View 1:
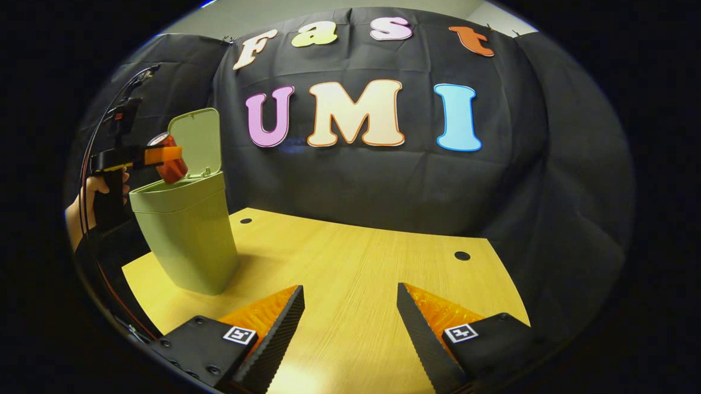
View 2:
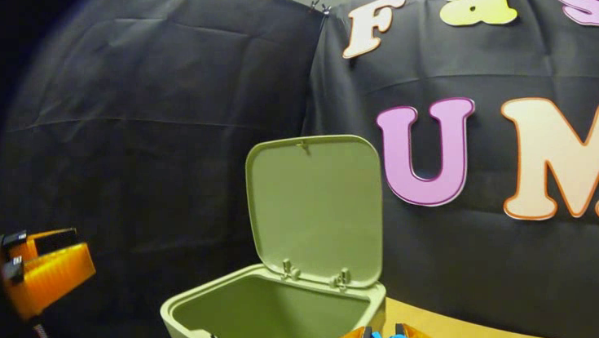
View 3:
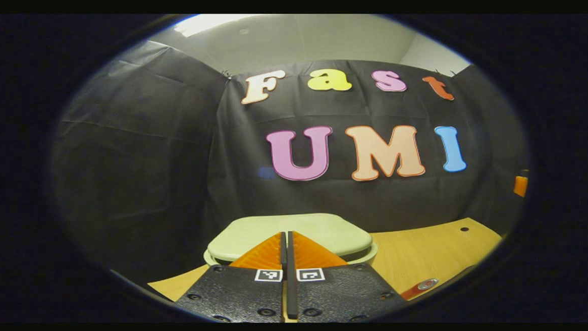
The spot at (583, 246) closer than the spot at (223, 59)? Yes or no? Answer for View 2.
yes
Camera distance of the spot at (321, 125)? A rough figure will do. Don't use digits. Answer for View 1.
sixty-six centimetres
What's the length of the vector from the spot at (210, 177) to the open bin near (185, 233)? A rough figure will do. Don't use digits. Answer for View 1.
thirteen centimetres
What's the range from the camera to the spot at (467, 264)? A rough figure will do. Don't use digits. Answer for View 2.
forty-eight centimetres
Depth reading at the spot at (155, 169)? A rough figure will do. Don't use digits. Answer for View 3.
forty-six centimetres
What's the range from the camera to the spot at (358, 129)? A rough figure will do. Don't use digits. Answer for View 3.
sixty-five centimetres
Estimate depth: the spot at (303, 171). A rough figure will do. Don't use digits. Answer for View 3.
seventy-two centimetres
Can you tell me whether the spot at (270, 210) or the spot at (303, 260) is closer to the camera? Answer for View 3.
the spot at (303, 260)
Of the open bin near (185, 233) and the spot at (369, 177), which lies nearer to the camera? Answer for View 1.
the open bin near (185, 233)
